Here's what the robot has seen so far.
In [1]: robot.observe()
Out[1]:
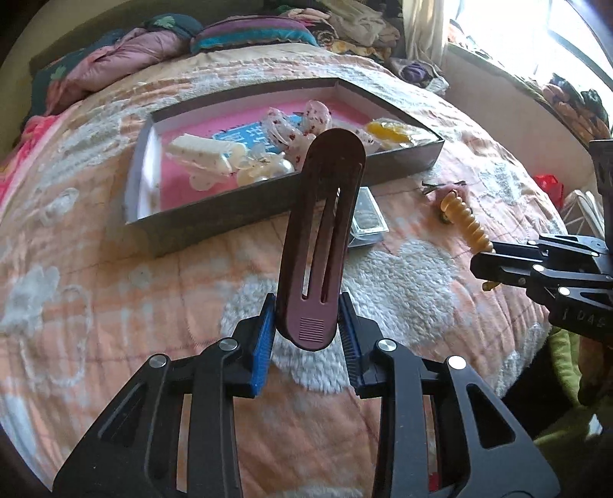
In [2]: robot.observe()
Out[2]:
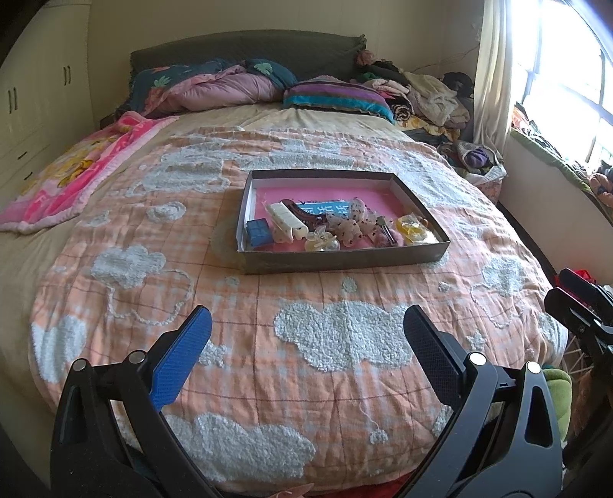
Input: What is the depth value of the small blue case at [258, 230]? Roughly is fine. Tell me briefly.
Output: Roughly 32 centimeters.
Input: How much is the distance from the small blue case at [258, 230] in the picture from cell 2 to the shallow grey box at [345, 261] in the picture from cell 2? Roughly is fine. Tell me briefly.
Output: Close to 12 centimeters.
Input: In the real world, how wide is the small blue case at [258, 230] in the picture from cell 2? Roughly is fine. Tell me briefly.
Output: Maybe 3 centimeters.
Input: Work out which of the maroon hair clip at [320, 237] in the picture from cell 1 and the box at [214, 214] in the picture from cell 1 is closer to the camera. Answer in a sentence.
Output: That's the maroon hair clip.
